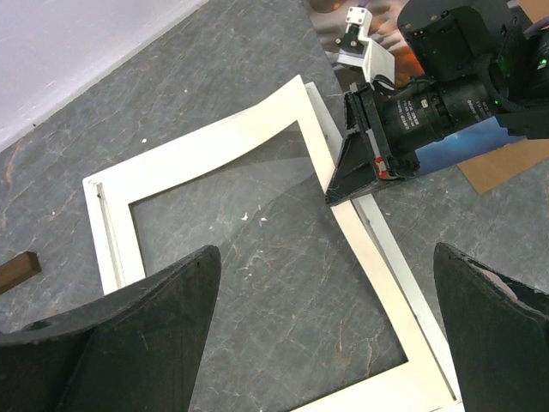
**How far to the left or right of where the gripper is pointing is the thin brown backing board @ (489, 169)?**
The arm's lateral step to align the jaws with the thin brown backing board @ (489, 169) is 20.6 centimeters to the right.

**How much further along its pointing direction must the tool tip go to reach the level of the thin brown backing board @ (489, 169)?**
The remaining forward travel before the fingers are even with the thin brown backing board @ (489, 169) is 25.5 centimeters.

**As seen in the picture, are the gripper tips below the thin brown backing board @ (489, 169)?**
Yes.

